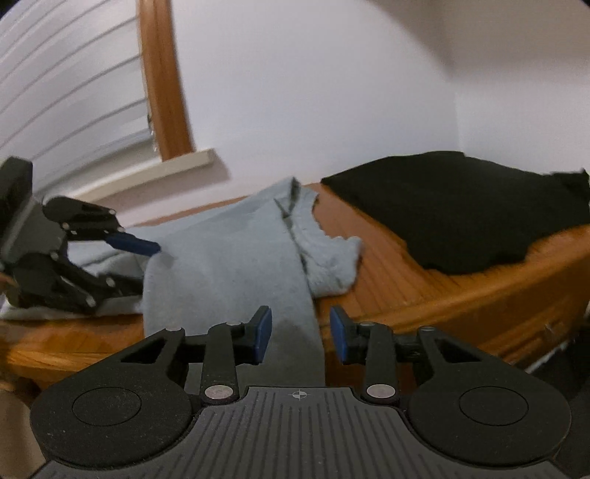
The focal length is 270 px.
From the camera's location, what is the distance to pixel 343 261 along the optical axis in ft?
0.738

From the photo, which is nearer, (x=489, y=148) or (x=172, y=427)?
(x=172, y=427)

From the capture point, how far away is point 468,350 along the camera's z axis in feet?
0.227

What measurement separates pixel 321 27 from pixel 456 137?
0.372 metres

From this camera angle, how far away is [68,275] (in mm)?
160

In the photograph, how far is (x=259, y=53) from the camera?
16.70 inches

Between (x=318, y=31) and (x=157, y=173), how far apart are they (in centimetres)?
41.5

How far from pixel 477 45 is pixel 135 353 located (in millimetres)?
594

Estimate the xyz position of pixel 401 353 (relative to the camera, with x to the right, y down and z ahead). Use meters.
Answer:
(0.032, 0.035, 0.081)

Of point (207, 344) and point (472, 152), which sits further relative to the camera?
point (472, 152)

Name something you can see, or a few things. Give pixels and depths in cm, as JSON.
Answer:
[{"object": "wooden table", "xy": [461, 295], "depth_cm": 17.0}]

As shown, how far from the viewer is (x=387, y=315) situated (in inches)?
6.69

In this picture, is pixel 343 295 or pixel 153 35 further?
pixel 153 35

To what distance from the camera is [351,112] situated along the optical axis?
48.8 centimetres

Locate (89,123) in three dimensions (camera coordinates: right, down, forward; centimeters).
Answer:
(-47.8, -27.8, 44.0)

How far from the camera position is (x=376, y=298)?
0.189m

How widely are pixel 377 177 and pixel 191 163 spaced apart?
33.3cm

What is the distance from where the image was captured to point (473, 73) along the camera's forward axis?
0.374 meters
